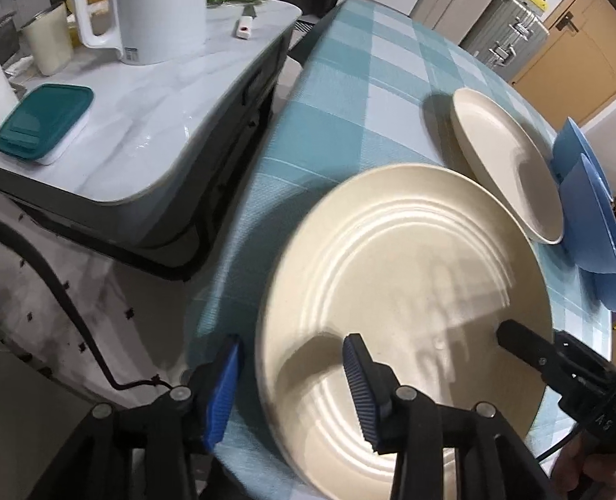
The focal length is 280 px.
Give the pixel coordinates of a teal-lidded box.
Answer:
[45, 121]

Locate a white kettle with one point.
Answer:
(148, 12)

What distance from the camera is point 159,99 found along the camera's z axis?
0.860 feet

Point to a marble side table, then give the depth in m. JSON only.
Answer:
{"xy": [139, 119], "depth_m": 0.246}

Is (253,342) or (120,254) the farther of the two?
(120,254)

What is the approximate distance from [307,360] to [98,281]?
593 mm

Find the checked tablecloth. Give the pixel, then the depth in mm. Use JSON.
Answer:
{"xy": [354, 97], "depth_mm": 208}

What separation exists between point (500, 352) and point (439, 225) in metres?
0.095

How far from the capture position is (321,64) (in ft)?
0.712

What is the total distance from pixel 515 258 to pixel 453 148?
12.2 cm

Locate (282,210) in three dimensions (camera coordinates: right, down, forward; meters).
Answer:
(-0.014, -0.022, 0.153)

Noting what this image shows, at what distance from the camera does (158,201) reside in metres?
0.261

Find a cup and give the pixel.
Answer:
[49, 38]

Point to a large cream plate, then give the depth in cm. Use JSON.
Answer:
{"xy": [403, 311], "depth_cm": 14.0}

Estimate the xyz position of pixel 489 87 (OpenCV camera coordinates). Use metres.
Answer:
(0.323, -0.293, 0.347)

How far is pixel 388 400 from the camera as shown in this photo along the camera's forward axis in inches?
2.79

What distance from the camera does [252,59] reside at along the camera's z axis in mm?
323

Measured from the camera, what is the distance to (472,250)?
0.529 ft

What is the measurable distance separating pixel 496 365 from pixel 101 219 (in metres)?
0.388

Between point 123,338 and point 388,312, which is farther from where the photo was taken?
point 123,338

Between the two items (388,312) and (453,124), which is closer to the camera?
(388,312)

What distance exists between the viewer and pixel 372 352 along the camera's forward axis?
0.128 m

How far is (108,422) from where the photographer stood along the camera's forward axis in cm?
5.1
